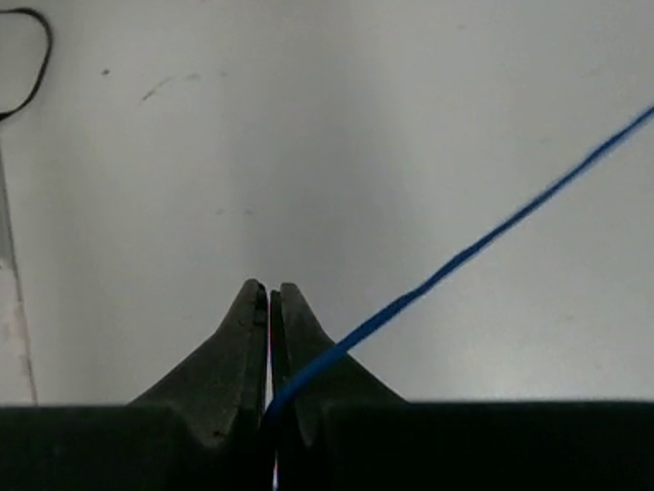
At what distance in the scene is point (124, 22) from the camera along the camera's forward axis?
430mm

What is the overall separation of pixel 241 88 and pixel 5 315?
8.44 inches

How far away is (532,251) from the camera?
0.375 m

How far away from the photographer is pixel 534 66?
15.20 inches

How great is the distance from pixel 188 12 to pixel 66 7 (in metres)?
0.094

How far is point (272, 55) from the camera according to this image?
0.411 meters

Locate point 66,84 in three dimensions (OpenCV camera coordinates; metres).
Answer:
(-0.181, -0.112, 0.431)

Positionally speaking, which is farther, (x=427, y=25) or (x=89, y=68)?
(x=89, y=68)

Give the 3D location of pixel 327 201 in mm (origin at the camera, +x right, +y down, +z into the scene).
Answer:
(-1, -27, 396)

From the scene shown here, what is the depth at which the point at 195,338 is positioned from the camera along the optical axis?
15.69 inches

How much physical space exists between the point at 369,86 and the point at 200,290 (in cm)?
16.5

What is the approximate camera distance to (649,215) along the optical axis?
1.209 ft

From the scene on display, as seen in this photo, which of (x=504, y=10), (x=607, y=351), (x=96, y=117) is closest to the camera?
(x=607, y=351)

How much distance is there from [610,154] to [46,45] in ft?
1.233

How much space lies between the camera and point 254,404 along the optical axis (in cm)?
8.1

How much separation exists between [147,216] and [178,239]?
0.088 ft

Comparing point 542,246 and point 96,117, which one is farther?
point 96,117

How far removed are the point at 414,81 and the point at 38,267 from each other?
27.2 cm

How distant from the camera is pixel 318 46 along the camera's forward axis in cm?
40.8

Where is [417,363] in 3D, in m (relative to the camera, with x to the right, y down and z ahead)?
(0.050, 0.066, 0.378)

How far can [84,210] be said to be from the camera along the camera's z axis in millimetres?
419

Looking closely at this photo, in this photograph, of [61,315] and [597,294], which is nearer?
[597,294]

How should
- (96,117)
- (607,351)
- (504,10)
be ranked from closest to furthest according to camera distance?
(607,351) < (504,10) < (96,117)
